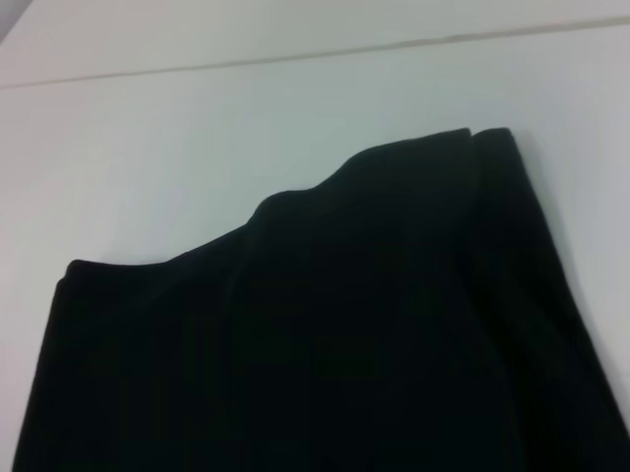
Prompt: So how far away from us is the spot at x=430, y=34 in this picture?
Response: roughly 35.3 cm

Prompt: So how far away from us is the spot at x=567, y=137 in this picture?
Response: roughly 27.2 cm

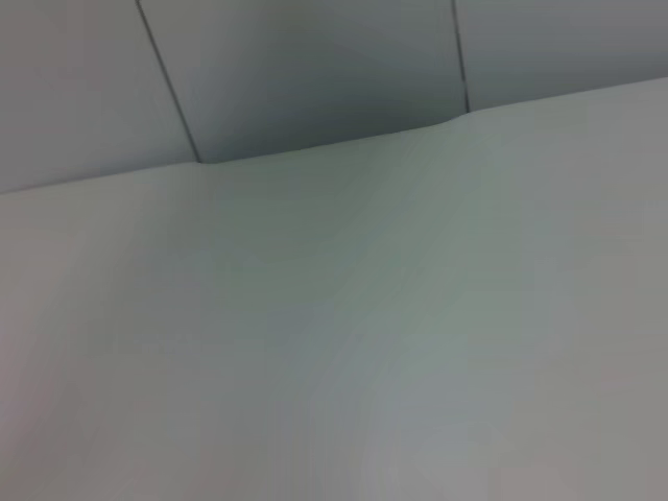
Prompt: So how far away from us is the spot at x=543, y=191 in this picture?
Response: roughly 58.5 cm

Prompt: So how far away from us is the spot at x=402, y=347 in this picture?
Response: roughly 44.5 cm

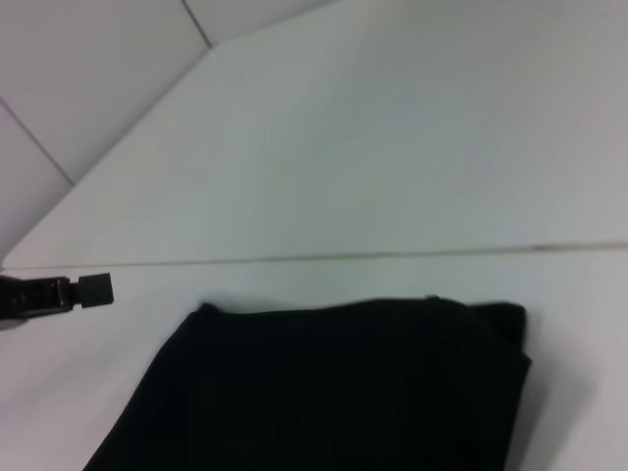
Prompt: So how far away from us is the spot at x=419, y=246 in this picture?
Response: roughly 41.7 cm

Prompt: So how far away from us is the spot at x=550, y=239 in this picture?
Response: roughly 36.6 cm

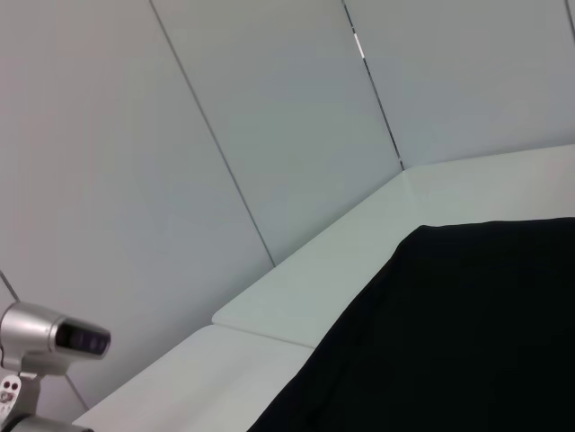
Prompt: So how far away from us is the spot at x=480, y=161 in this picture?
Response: roughly 102.5 cm

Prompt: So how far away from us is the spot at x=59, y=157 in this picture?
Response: roughly 79.6 cm

